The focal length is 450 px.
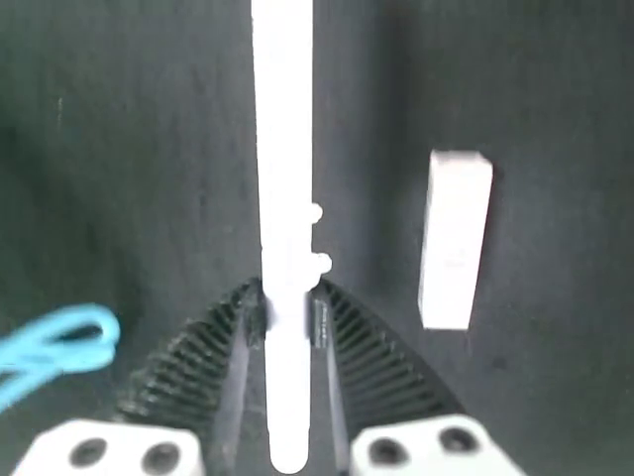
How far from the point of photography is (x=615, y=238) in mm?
159

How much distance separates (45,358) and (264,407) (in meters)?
0.093

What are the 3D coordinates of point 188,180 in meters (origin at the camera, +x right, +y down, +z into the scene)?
(-0.044, -0.019, 0.160)

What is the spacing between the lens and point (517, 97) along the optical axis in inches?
5.54

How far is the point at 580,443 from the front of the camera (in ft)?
0.663

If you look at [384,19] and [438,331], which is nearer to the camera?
[384,19]

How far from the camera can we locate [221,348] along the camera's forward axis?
0.328ft

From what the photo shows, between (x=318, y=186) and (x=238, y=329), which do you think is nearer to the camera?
(x=238, y=329)

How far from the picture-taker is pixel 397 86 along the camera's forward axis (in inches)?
5.59

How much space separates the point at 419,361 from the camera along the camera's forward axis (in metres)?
0.098

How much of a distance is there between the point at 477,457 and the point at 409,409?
0.017 m

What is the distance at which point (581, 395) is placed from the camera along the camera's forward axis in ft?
0.622

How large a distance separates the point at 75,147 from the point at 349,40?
3.96 inches

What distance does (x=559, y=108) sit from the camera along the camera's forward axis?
0.141 meters

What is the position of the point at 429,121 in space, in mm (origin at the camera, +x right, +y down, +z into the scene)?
(38, -37, 146)

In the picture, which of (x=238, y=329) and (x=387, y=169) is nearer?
(x=238, y=329)

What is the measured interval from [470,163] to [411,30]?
4.4cm
